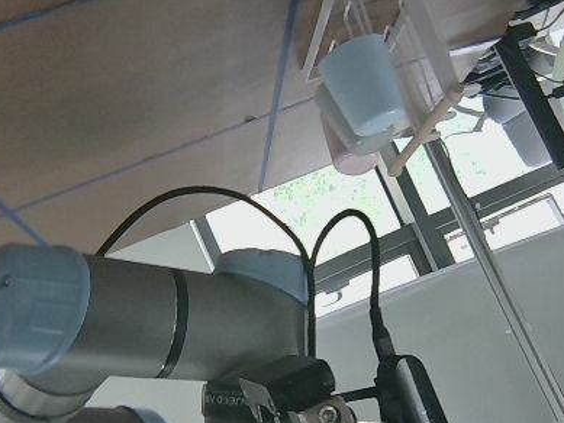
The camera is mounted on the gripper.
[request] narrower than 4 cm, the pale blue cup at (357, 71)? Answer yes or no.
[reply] No
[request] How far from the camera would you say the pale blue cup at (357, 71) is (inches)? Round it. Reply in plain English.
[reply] The pale blue cup at (357, 71) is at a depth of 27 in.
